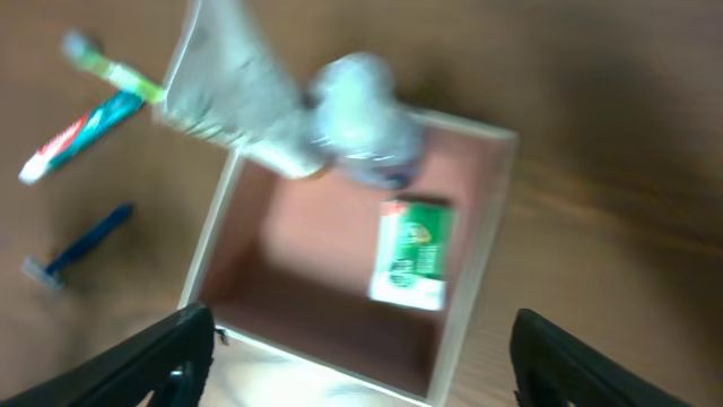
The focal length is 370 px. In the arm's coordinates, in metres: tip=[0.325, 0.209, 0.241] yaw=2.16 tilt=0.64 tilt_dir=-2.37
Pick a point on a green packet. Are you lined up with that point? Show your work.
Green packet: at (408, 278)
Where the gripper would land if it went straight down: (395, 295)
Gap right in the image ≈ 0.012 m
Gap up in the image ≈ 0.014 m
Image right, in the arm's axes = (cos(yaw), sin(yaw)) = (cos(2.16), sin(2.16)) = (-0.556, 0.831)
Image up, in the arm's axes = (-sin(yaw), cos(yaw)) = (-0.831, -0.556)
Move = gap right * image right + gap up * image up = 0.012 * (-0.556, 0.831) + 0.014 * (-0.831, -0.556) = (-0.018, 0.002) m
Goal = tip + move = (0.325, 0.209) + (-0.018, 0.002) = (0.307, 0.211) m
Distance to move = sqrt((-0.018)^2 + 0.002^2) = 0.018 m
Lined up (within 0.02 m)? 0.018 < 0.02, so yes
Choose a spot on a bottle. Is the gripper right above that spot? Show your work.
Bottle: at (367, 133)
Where the gripper would land if it went straight down: (395, 295)
Gap right in the image ≈ -0.012 m
Gap up in the image ≈ 0.103 m
Image right, in the arm's axes = (cos(yaw), sin(yaw)) = (cos(2.16), sin(2.16)) = (-0.556, 0.831)
Image up, in the arm's axes = (-sin(yaw), cos(yaw)) = (-0.831, -0.556)
Move = gap right * image right + gap up * image up = -0.012 * (-0.556, 0.831) + 0.103 * (-0.831, -0.556) = (-0.079, -0.067) m
Goal = tip + move = (0.325, 0.209) + (-0.079, -0.067) = (0.246, 0.142) m
Distance to move = sqrt((-0.079)^2 + (-0.067)^2) = 0.104 m
Lined up (within 0.02 m)? 0.104 >= 0.02, so no
